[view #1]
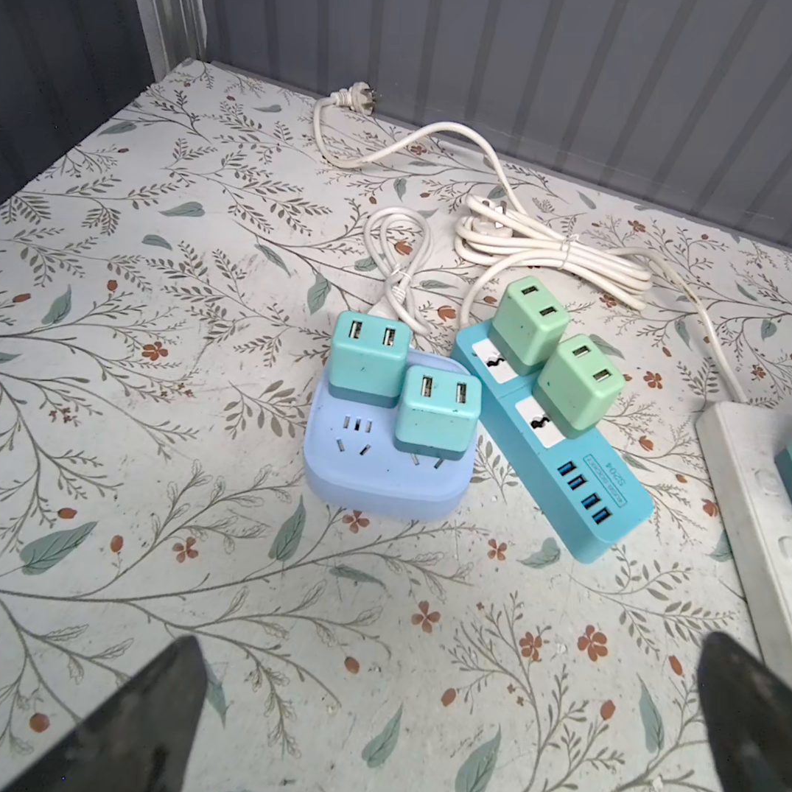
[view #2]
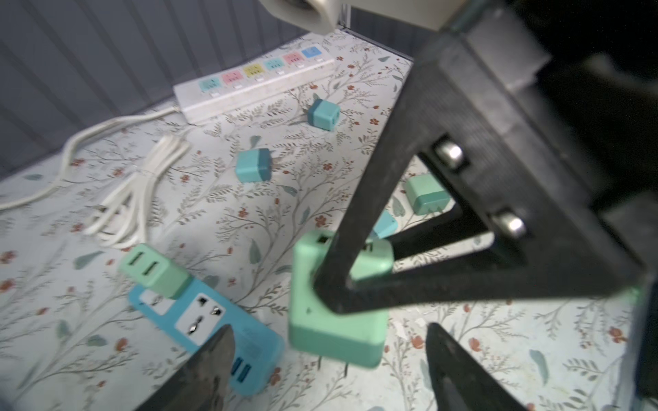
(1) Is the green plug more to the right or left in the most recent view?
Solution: left
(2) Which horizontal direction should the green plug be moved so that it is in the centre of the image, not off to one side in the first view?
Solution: left
